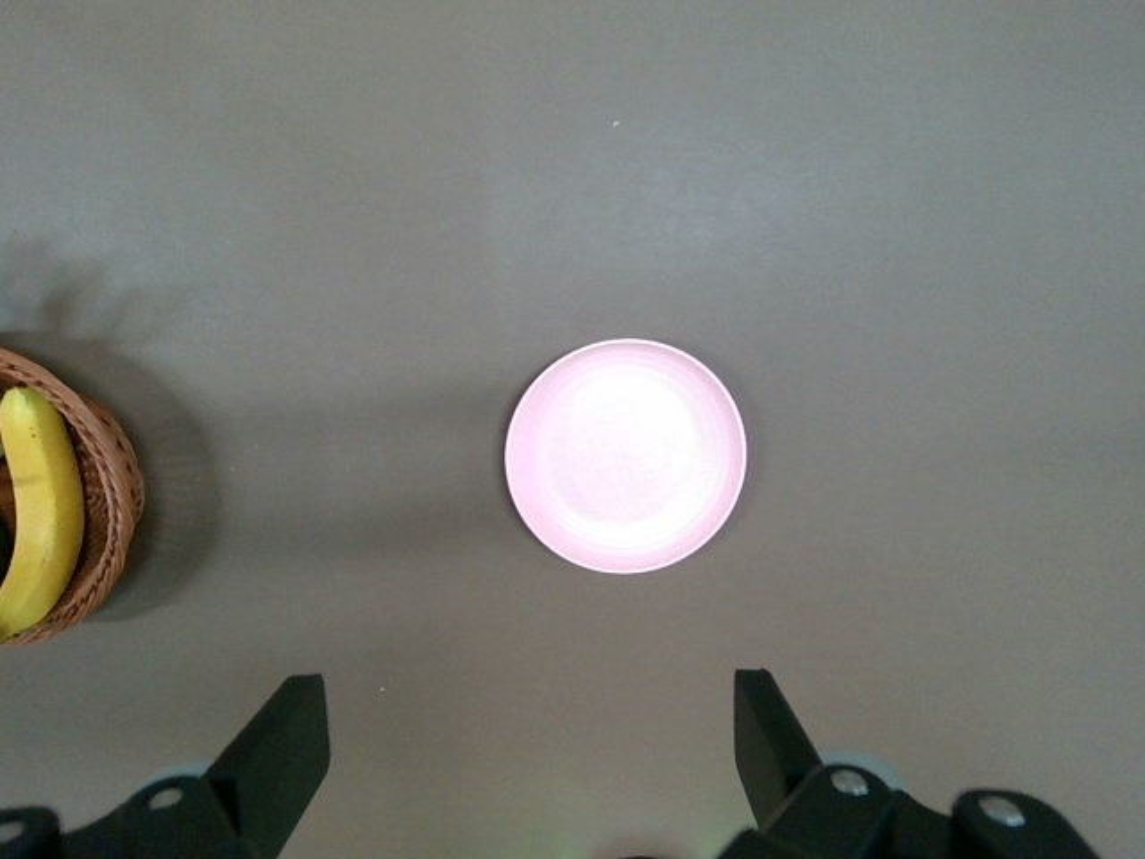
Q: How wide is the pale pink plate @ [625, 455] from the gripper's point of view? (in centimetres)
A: 19.8 cm.
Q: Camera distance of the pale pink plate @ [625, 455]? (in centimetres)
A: 58.3 cm.
